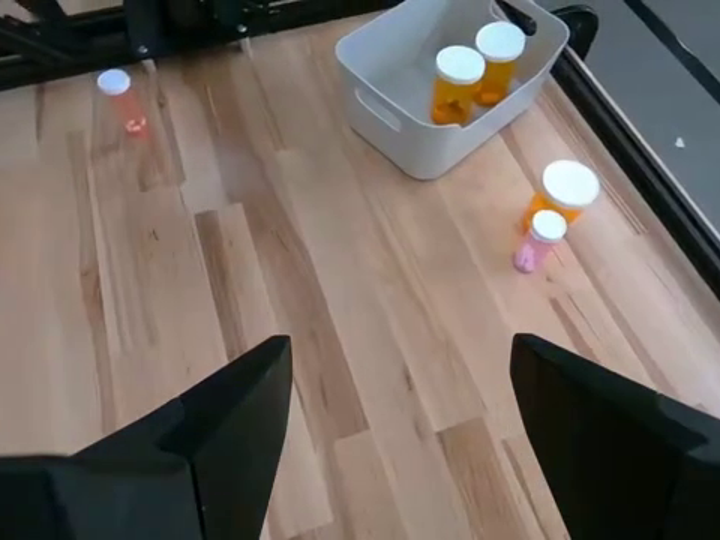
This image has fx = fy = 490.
If someone wants to set a spoon beside the white cap seen at <461, 65> on the same side as the gripper, which side, left or right, in the camera's view should they use?

Left.

If the gripper and the pink medicine bottle seen at <548, 225> were listed in the camera's left-to-right order, would the pink medicine bottle seen at <548, 225> come last?

Yes.

Is the pink medicine bottle seen at <548, 225> in the direction the gripper goes when it moves right in the camera image?

Yes.

After a quarter turn clockwise of the image, which of the pink medicine bottle seen at <548, 225> or the white cap seen at <461, 65> lies closer to the right edge?

The white cap.

